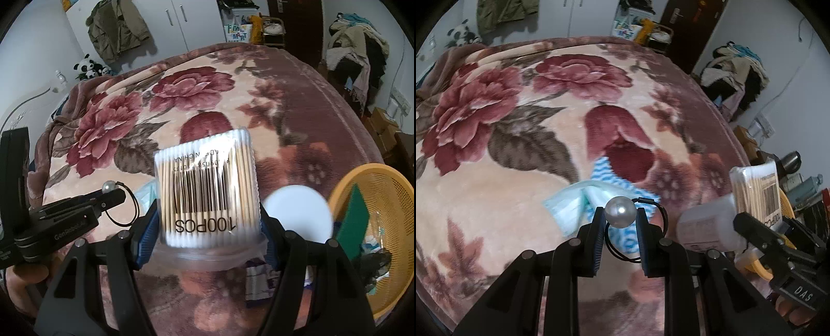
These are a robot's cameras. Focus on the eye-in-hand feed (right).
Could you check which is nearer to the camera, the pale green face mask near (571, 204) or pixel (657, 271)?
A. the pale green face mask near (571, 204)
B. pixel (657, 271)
B
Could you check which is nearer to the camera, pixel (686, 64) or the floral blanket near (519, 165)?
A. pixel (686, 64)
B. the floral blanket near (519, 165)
B
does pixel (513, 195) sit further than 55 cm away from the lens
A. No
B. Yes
A
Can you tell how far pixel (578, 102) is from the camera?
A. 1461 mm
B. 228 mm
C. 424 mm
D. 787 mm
C
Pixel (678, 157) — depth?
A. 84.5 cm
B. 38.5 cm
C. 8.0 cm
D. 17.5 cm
B
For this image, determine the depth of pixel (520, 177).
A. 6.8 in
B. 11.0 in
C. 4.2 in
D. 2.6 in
B
